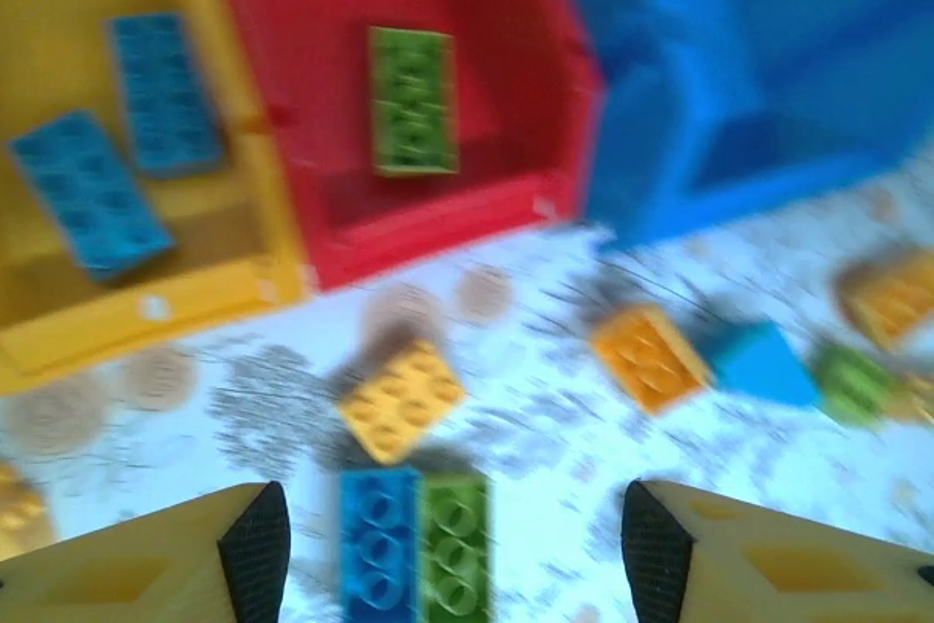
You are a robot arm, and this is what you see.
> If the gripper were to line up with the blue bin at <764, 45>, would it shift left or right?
right
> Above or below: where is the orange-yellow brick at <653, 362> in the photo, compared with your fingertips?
above
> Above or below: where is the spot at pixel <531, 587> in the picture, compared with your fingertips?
below
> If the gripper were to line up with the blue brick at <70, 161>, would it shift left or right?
left
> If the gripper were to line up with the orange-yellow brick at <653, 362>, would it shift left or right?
right
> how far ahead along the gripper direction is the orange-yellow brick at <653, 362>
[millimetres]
approximately 165 mm
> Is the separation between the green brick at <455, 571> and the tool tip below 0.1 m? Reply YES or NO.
NO
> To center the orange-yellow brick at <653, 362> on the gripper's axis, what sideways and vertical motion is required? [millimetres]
right: 94 mm / down: 79 mm
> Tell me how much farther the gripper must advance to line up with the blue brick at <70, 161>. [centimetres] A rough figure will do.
approximately 16 cm
